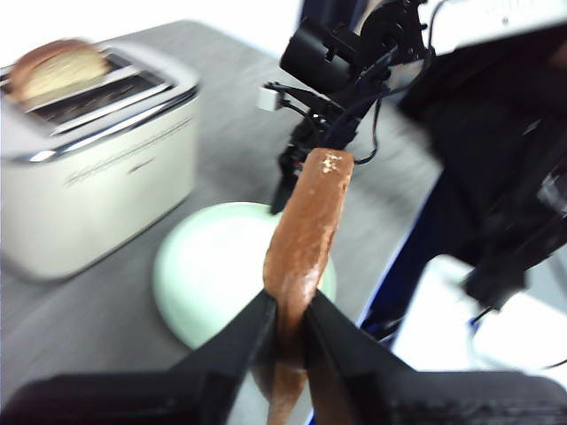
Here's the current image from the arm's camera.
**Question:** wondering how long the bread at (62, 66) is
A: 33.1 cm
B: 17.4 cm
C: 9.2 cm
**Answer:** C

**Question:** please estimate depth for the bread at (62, 66)
A: 18.9 cm
B: 9.0 cm
C: 39.8 cm
D: 83.8 cm
**Answer:** C

**Question:** How far back from the lens is the toaster?
A: 38.6 cm
B: 56.3 cm
**Answer:** A

